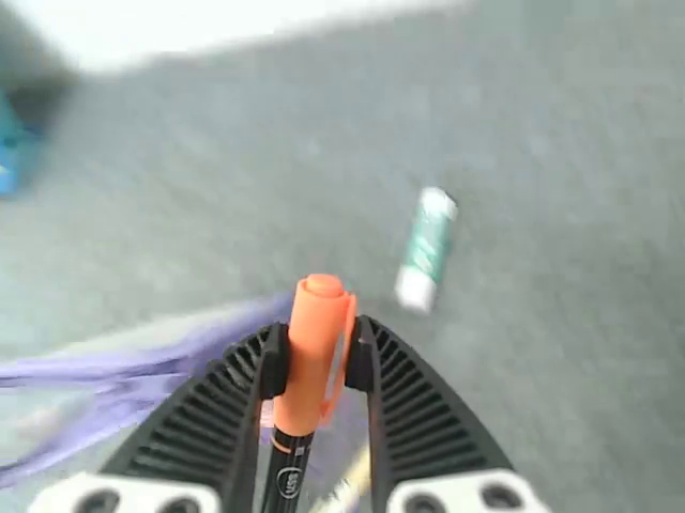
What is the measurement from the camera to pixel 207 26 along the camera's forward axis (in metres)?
0.468

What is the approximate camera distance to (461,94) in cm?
41.5

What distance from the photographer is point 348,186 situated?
0.407 metres

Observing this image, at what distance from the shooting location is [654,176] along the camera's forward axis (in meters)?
0.335

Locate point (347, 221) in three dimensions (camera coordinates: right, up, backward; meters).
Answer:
(-0.005, 0.029, -0.392)

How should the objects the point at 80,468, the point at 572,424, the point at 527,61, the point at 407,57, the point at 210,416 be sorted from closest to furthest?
1. the point at 210,416
2. the point at 572,424
3. the point at 80,468
4. the point at 527,61
5. the point at 407,57

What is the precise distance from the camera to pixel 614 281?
311mm

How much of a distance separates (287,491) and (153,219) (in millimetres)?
374

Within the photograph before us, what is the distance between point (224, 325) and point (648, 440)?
0.292 metres

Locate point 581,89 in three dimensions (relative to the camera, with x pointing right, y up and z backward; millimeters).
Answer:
(180, 133, -383)

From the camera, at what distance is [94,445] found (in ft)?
1.196

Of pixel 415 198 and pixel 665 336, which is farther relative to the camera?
pixel 415 198

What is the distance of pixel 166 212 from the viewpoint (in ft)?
1.490

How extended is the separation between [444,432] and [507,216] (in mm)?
286

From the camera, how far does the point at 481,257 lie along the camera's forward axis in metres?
0.345

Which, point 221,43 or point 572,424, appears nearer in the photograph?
point 572,424

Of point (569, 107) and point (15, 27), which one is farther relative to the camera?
point (15, 27)

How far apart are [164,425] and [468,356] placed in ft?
0.833

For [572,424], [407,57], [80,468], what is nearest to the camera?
[572,424]

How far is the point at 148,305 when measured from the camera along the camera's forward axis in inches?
16.20

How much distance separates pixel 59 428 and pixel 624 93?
0.510 metres

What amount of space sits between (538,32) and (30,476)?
549 mm

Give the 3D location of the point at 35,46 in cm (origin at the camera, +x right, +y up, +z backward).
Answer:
(-32.8, 21.8, -49.6)
